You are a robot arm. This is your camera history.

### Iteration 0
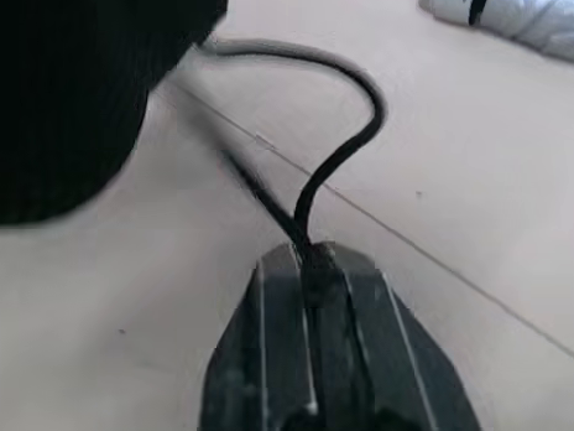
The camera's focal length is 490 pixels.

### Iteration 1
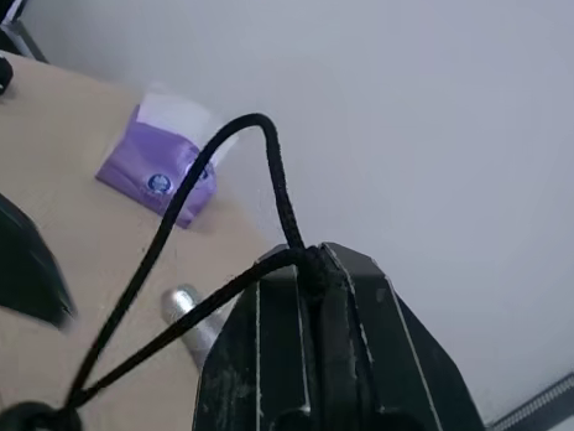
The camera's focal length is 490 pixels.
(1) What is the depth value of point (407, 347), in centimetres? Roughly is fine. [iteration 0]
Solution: 6
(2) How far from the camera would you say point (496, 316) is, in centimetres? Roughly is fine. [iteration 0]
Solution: 14
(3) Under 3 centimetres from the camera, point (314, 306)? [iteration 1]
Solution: no
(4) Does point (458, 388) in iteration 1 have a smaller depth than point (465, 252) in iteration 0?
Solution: yes
